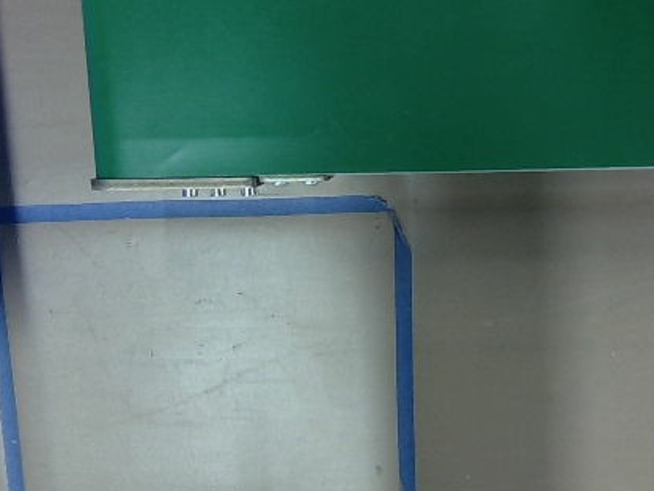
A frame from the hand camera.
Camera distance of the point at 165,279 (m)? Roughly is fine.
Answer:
0.44m.
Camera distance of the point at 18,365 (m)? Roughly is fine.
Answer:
0.45m.
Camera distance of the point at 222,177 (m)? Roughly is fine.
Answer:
0.35m.
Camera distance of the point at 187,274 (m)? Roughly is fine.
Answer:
0.44m.
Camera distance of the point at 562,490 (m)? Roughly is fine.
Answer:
0.44m.
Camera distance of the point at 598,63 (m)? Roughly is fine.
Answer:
0.33m.
